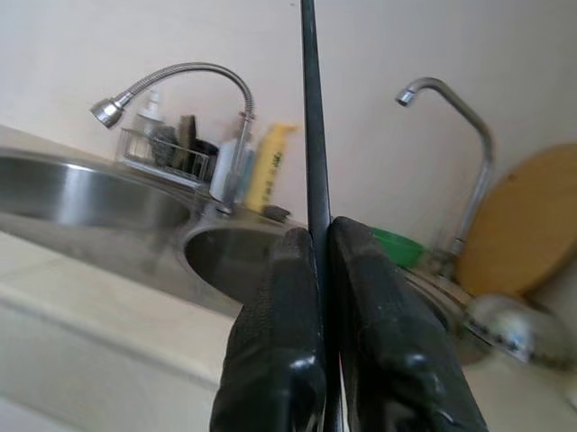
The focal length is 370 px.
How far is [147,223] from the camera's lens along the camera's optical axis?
70.9cm

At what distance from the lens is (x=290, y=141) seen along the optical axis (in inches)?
30.17

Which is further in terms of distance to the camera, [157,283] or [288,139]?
[288,139]

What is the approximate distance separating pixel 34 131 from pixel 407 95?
852 millimetres

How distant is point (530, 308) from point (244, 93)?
539 mm

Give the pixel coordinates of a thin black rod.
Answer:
(314, 116)

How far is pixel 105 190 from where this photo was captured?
729 millimetres

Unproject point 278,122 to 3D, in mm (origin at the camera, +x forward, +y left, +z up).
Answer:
(767, 22, 183)

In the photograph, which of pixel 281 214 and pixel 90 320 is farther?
pixel 281 214

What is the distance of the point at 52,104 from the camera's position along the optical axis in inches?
33.89

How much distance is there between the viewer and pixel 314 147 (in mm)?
109

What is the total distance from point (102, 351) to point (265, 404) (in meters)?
0.238

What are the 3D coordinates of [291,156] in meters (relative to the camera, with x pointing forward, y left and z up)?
(0.771, -0.006, 0.114)

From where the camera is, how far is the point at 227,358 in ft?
0.209

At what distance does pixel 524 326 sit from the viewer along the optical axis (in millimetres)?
423

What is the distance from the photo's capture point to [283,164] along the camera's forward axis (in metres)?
0.776

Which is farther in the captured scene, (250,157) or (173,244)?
(250,157)

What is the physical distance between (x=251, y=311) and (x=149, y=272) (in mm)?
315
